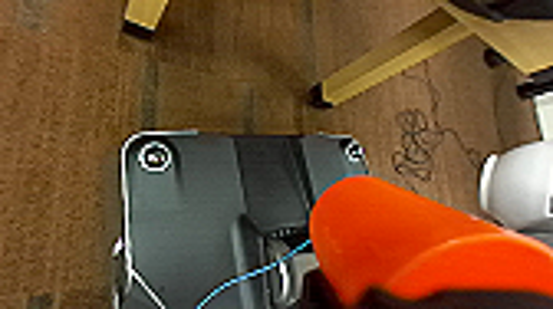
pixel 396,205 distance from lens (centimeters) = 14.3
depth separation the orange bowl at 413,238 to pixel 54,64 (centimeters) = 62.0
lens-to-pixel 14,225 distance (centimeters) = 65.5
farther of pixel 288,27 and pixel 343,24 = pixel 343,24
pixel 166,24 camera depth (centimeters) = 92.9
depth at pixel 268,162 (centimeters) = 73.7
